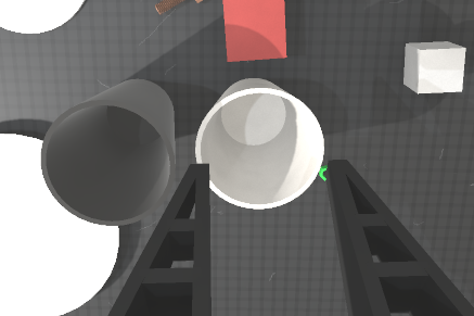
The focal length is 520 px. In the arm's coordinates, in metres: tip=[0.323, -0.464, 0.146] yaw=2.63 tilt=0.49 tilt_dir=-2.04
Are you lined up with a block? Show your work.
Block: pixel (254, 20)
Going straight down, the gripper lands at: (241, 34)
Error right in the image: about 0.008 m
Error up in the image: about 0.009 m
Image right, in the arm's axes = (cos(yaw), sin(yaw)) = (cos(2.63), sin(2.63)) = (-0.872, 0.490)
Image up, in the arm's axes = (-sin(yaw), cos(yaw)) = (-0.490, -0.872)
Move = error right * image right + error up * image up = 0.008 * (-0.872, 0.490) + 0.009 * (-0.490, -0.872) = (-0.011, -0.004) m
Goal = tip + move = (0.323, -0.464) + (-0.011, -0.004) = (0.312, -0.468) m
Length of the move = sqrt((-0.011)^2 + (-0.004)^2) = 0.012 m
Lined up (within 0.02 m)? 0.012 < 0.02, so yes
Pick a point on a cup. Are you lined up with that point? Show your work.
Cup: pixel (259, 146)
Going straight down, the gripper lands at: (241, 34)
Error right in the image: about 0.013 m
Error up in the image: about -0.087 m
Image right, in the arm's axes = (cos(yaw), sin(yaw)) = (cos(2.63), sin(2.63)) = (-0.872, 0.490)
Image up, in the arm's axes = (-sin(yaw), cos(yaw)) = (-0.490, -0.872)
Move = error right * image right + error up * image up = 0.013 * (-0.872, 0.490) + (-0.087) * (-0.490, -0.872) = (0.031, 0.082) m
Goal = tip + move = (0.323, -0.464) + (0.031, 0.082) = (0.354, -0.382) m
Length of the move = sqrt(0.031^2 + 0.082^2) = 0.088 m
Lined up (within 0.02 m)? 0.088 >= 0.02, so no
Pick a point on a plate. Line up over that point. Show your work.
Plate: pixel (7, 231)
Going straight down, the gripper lands at: (241, 34)
Error right in the image: about -0.184 m
Error up in the image: about -0.154 m
Image right, in the arm's axes = (cos(yaw), sin(yaw)) = (cos(2.63), sin(2.63)) = (-0.872, 0.490)
Image up, in the arm's axes = (-sin(yaw), cos(yaw)) = (-0.490, -0.872)
Move = error right * image right + error up * image up = -0.184 * (-0.872, 0.490) + (-0.154) * (-0.490, -0.872) = (0.236, 0.044) m
Goal = tip + move = (0.323, -0.464) + (0.236, 0.044) = (0.559, -0.420) m
Length of the move = sqrt(0.236^2 + 0.044^2) = 0.240 m
Lined up before moving (within 0.02 m)? 0.240 >= 0.02, so no
